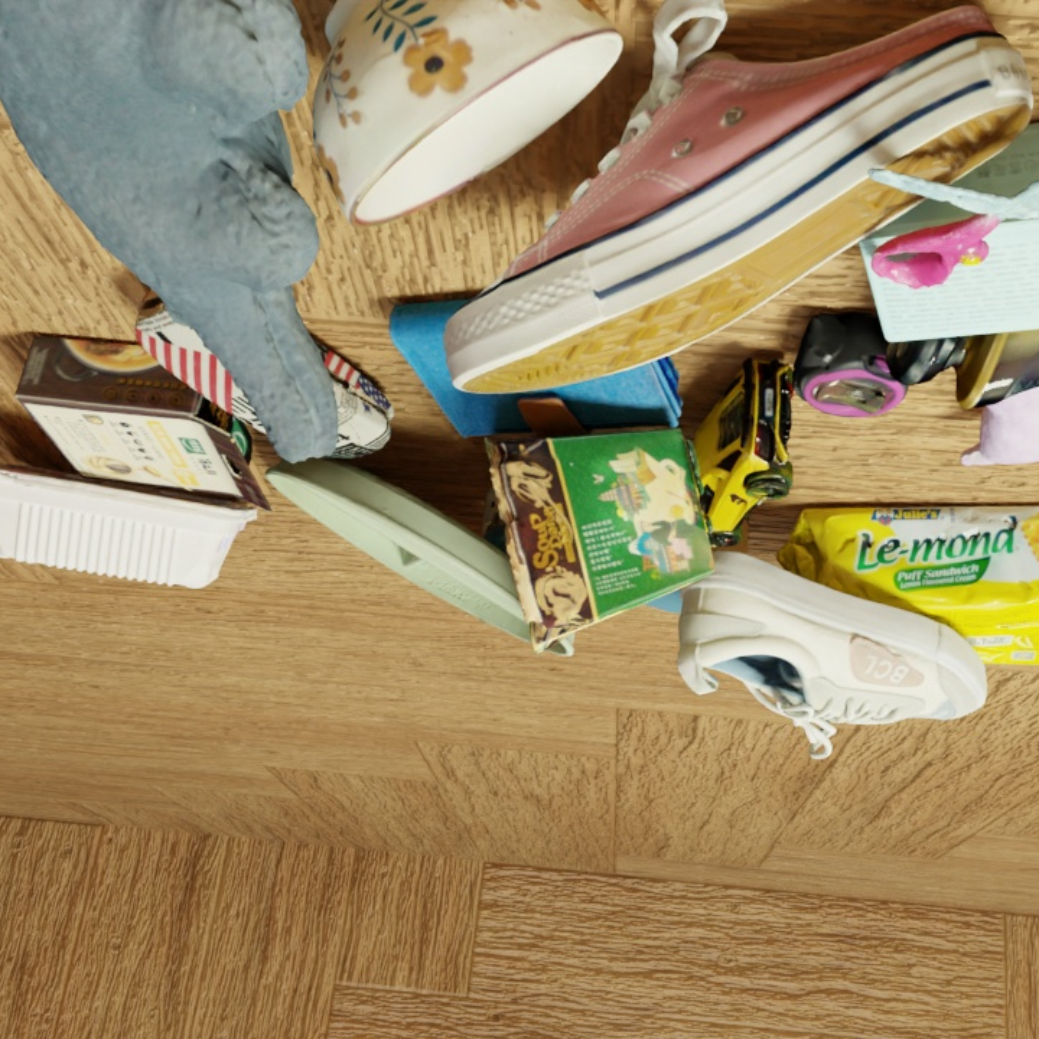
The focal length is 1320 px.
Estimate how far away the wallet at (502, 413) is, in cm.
69.7
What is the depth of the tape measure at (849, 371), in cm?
66.3
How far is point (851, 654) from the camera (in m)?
0.793
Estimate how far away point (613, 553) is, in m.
0.670
